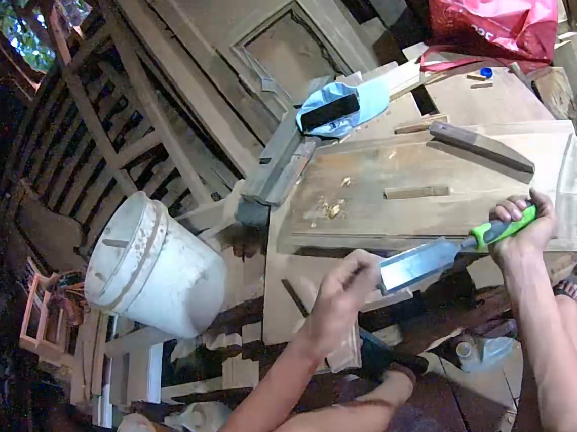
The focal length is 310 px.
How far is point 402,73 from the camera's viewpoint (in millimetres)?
737

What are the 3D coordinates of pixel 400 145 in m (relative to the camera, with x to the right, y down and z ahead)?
(0.225, -0.145, 0.594)

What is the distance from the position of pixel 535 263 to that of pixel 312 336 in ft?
0.899

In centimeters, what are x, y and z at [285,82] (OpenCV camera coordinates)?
(-2.1, -46.4, 101.8)

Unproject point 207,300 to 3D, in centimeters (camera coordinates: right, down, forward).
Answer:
(-20.3, 20.4, 72.8)

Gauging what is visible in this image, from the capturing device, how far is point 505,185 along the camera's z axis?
40.4 cm

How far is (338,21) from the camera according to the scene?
856mm

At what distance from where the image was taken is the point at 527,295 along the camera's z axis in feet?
0.866

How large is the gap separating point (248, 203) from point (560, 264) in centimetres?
75.8

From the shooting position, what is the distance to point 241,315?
73.8 cm

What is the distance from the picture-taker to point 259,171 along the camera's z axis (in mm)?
802

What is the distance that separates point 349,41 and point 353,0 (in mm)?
285

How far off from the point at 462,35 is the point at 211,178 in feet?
3.384

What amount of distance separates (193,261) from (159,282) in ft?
0.365

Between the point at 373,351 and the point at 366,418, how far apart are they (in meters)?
0.237

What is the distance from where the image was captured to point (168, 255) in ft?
2.091

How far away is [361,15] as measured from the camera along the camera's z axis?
100.7 centimetres

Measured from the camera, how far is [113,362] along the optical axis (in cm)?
108.9
